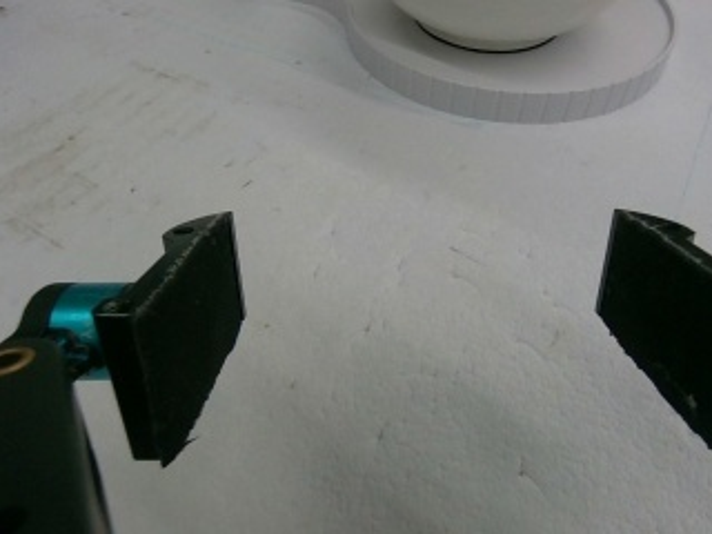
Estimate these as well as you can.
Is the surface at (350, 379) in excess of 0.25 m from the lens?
no
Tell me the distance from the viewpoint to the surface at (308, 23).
about 0.267 m
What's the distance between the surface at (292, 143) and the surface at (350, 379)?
about 0.109 m
